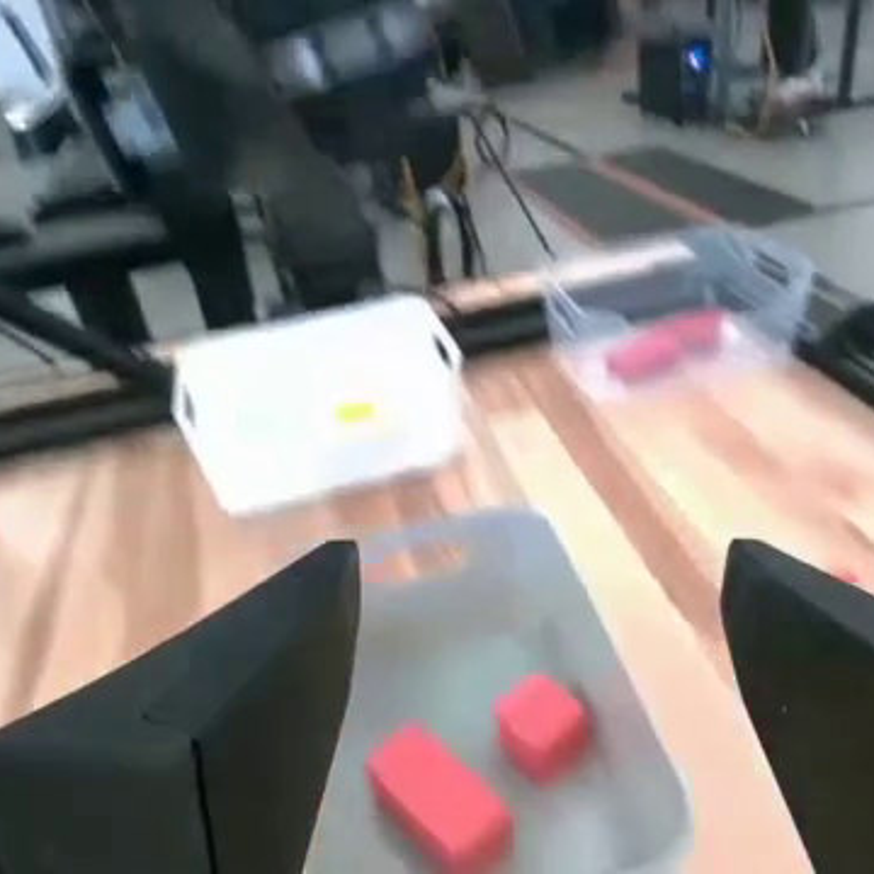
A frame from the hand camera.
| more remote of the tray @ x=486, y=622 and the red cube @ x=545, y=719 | tray |
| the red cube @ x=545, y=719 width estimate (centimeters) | 3.8 |
